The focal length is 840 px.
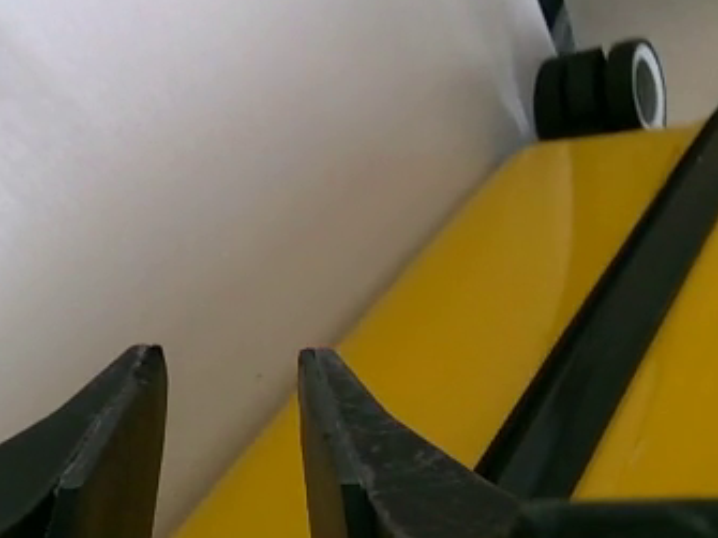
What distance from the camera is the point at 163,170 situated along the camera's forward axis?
22.4 centimetres

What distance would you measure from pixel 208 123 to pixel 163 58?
24mm

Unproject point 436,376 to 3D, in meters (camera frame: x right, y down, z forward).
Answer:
(0.021, 0.031, 0.245)

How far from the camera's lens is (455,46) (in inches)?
14.40

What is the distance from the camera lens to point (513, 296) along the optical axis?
0.869ft

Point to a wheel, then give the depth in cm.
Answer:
(603, 86), 40.3 cm

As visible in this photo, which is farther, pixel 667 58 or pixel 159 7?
pixel 667 58

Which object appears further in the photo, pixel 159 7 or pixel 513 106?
pixel 513 106

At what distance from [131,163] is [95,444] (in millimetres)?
133

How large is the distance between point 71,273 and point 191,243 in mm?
43

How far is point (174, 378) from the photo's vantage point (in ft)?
0.756

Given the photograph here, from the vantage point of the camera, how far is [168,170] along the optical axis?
22.5 centimetres

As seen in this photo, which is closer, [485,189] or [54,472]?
[54,472]

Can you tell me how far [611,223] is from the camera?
0.277m

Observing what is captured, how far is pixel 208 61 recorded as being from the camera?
0.238 metres

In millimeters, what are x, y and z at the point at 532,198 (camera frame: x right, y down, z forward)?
(64, -27, 326)

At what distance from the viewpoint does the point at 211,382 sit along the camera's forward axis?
0.244 metres

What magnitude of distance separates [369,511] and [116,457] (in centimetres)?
4.2
